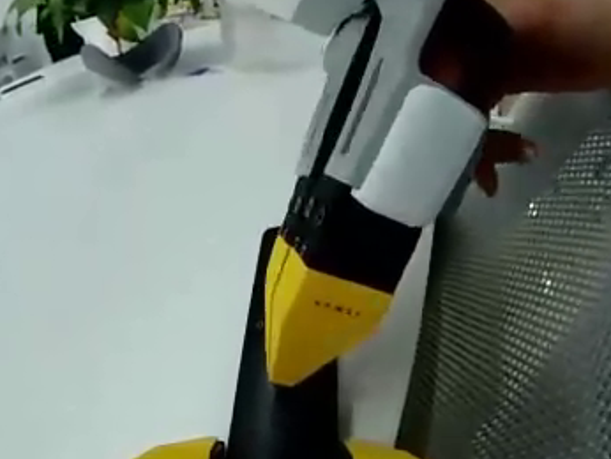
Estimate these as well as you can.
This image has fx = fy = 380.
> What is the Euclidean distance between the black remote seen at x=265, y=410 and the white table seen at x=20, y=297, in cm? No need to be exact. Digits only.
16
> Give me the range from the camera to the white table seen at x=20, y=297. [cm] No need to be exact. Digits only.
17
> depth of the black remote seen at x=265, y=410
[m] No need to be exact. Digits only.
0.11
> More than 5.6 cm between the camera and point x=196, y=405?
yes
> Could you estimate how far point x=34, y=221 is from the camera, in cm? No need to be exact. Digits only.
23
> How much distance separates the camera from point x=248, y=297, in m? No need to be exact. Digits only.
0.18
